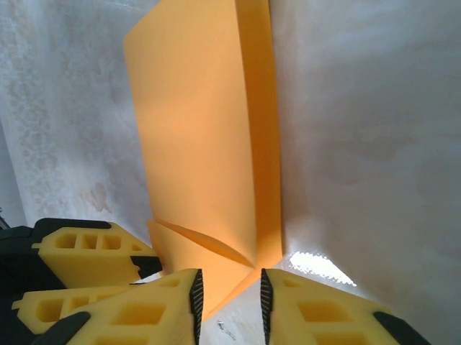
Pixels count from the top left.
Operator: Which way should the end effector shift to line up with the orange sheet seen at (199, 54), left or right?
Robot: For the orange sheet, it's left.
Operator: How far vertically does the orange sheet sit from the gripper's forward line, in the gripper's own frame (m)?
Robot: Just 0.067m up.
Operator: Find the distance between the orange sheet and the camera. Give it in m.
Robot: 0.105m or so.
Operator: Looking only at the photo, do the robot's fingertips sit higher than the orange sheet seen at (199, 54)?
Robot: No.
